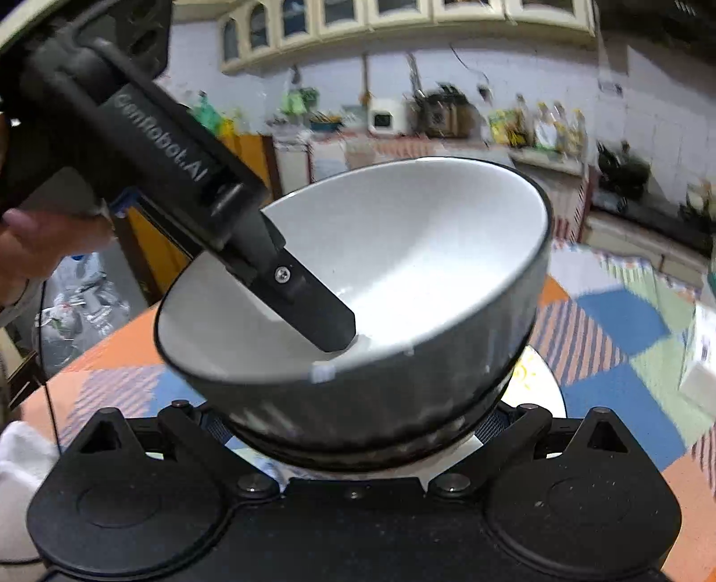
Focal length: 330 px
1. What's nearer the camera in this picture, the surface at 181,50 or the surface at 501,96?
the surface at 501,96
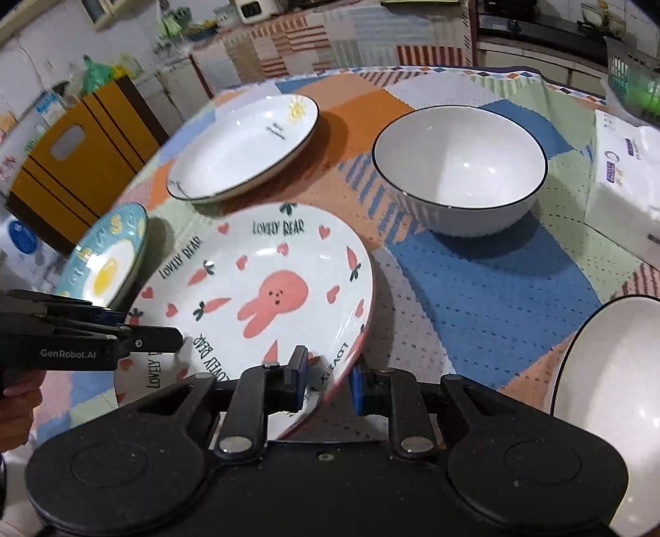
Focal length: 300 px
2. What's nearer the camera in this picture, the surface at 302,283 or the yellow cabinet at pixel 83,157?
the surface at 302,283
